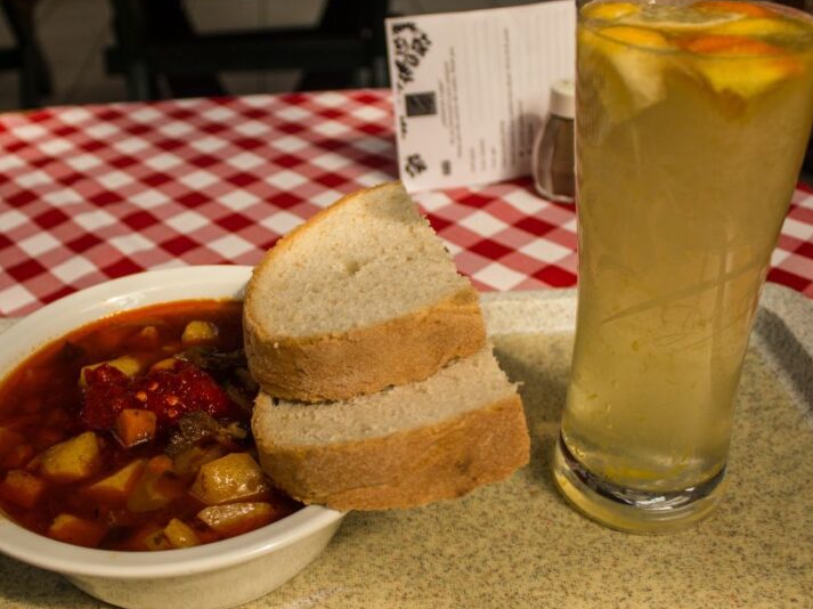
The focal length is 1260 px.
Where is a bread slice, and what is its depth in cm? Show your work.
Position in the image: (398, 440)
Opposite edges: (260, 460), (525, 420)
Apparent size = √((525 - 260)² + (460 - 420)²) = 268 px
Real size ≈ 9.7 cm
Depth = focal length · real size / apparent size = 1260 · 9.7 / 268 = 45.6 cm
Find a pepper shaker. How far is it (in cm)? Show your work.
Position in the image: (555, 146)
Opposite edges: (552, 199), (562, 79)
Apparent size = √((562 - 552)² + (199 - 79)²) = 120 px
Real size ≈ 7.1 cm
Depth = focal length · real size / apparent size = 1260 · 7.1 / 120 = 74.5 cm
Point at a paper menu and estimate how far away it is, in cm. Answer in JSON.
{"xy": [476, 90], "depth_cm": 75.7}
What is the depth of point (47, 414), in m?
0.511
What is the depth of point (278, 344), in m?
0.476
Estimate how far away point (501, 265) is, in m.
0.687
